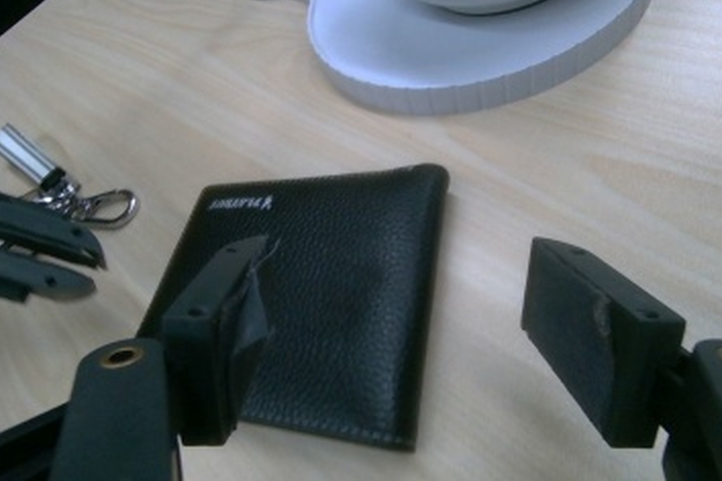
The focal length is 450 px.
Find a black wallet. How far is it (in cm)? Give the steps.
Position in the image: (351, 225)
Edge pixels: (273, 425), (304, 180)
Size in the image = √((304 - 273)² + (425 - 180)²) = 247 px
Real size ≈ 9.5 cm
Depth = focal length · real size / size in the image = 450 · 9.5 / 247 = 17.3 cm
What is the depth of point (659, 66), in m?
0.17
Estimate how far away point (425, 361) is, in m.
0.15
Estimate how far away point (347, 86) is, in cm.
21.7
